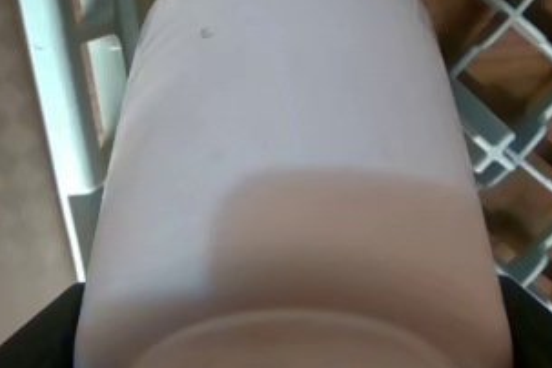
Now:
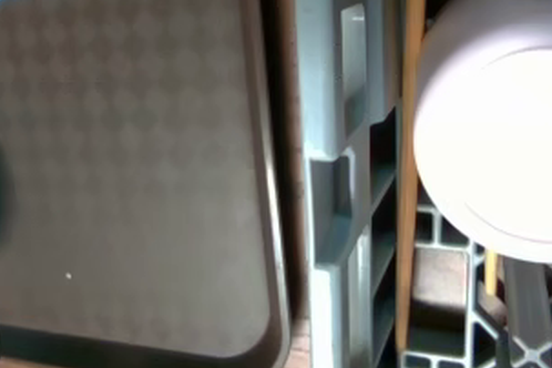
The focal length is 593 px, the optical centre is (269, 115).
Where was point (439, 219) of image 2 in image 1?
hidden
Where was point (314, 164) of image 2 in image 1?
[74, 197]
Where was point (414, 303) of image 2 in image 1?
hidden
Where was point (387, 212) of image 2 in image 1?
hidden
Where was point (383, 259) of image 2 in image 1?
hidden
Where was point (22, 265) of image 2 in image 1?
out of view
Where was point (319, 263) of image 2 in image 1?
hidden
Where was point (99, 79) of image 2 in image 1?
out of view
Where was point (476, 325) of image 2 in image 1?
hidden
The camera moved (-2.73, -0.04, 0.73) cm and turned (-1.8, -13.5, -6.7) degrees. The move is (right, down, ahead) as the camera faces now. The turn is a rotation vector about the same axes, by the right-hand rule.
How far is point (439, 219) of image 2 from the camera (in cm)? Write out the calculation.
In image 1: hidden, so can't triangulate
Depth ≈ 23.4 cm
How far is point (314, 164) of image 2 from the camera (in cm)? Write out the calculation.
In image 1: (74, 197)
Lens distortion: small
With the camera's turn undone = (74, 197) rotated by (1.8, 13.5, 6.7) degrees = (214, 160)
Disparity in x = 214 − 314 = -100 px
Pixels from centre = 214 − 269 = -55 px
Depth = (focal length × move right − pixels from centre × move ahead) / disparity = (593 × (-2.73) − (-55) × 0.73) / (-100) = (-1618.89 − (-40.15)) / (-100) = -1578.74 / (-100) = 15.8 cm
